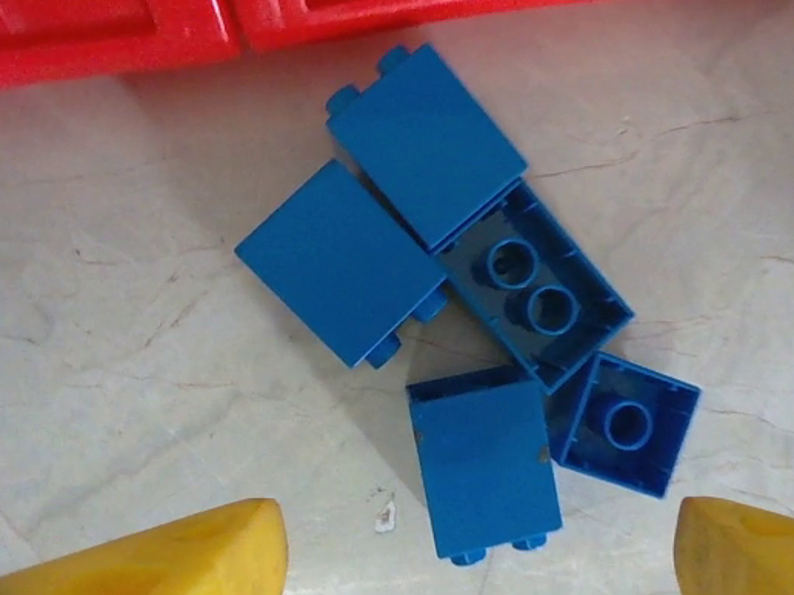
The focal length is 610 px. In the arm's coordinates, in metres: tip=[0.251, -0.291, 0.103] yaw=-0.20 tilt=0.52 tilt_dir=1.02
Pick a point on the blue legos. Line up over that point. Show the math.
Blue legos: pixel (510, 314)
Going straight down, the gripper lands at: (435, 458)
Error right in the picture ~ 0.021 m
Error up in the picture ~ 0.035 m
Picture right, in the arm's axes = (cos(yaw), sin(yaw)) = (cos(-0.20), sin(-0.20)) = (0.980, -0.199)
Picture up, in the arm's axes = (-sin(yaw), cos(yaw)) = (0.199, 0.980)
Move = error right * picture right + error up * picture up = 0.021 * (0.980, -0.199) + 0.035 * (0.199, 0.980) = (0.028, 0.030) m
Target = tip + move = (0.251, -0.291) + (0.028, 0.030) = (0.279, -0.261) m
Length of the move = sqrt(0.028**2 + 0.030**2) = 0.041 m
Already lined up (within 0.02 m)? 0.041 >= 0.02, so no
